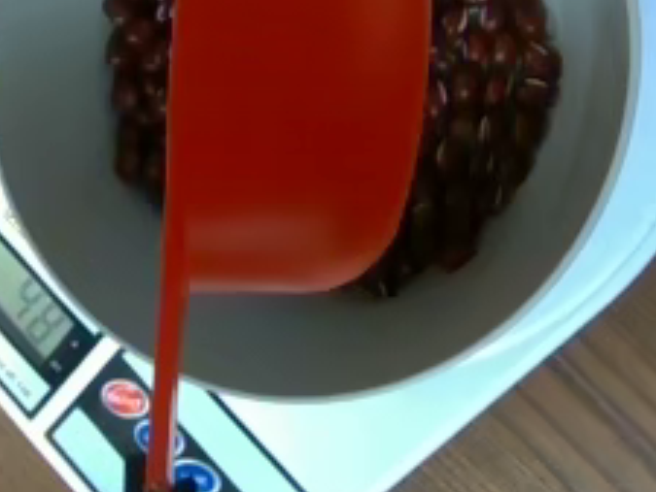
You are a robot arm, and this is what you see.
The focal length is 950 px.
[request] Roughly how far is the spot at column 147, row 13 from the spot at column 150, row 112 in the actual scene (centimeters)? Number only.
[reply] 2.2
[request] camera distance: the spot at column 395, row 414 less than the spot at column 147, row 13?
[reply] No
[request] Guess how far the spot at column 147, row 109 is from the lens. Measure in centimeters. Number only.
[reply] 20.3
[request] Tell me how far it is between the spot at column 147, row 109 and the spot at column 590, row 187. Measure in centimeters. Number only.
[reply] 9.4
[request] What is the distance between the camera and the spot at column 590, row 187 (centimeters)? Number only.
[reply] 16.1
